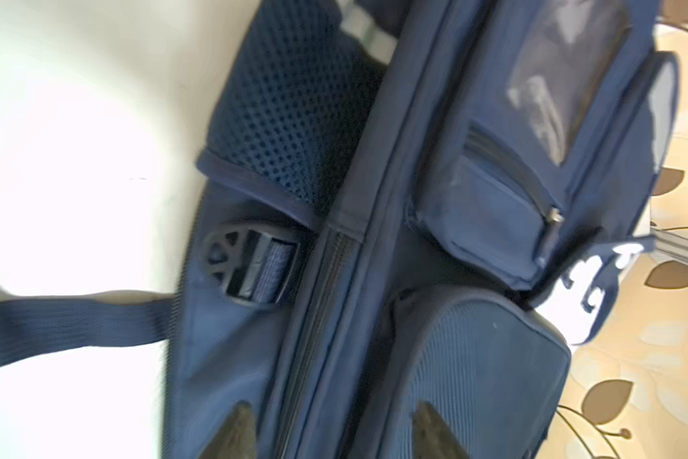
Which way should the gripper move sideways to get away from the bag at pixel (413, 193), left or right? Left.
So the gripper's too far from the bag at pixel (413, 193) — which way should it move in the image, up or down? Up.
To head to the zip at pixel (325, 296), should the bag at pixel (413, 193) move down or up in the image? Down.
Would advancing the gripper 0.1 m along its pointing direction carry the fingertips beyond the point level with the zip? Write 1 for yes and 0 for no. 1
